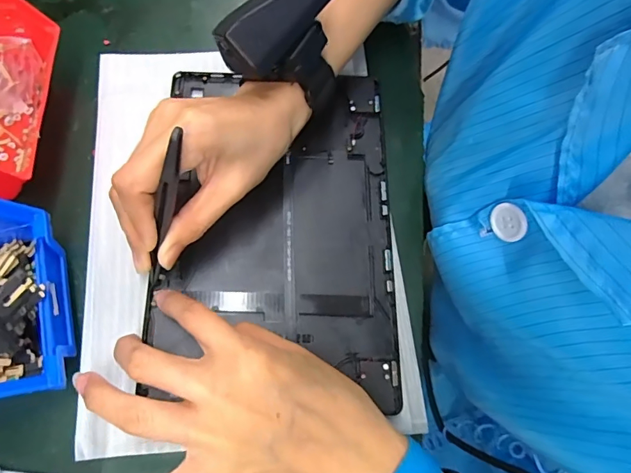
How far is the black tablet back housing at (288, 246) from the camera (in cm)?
29.4
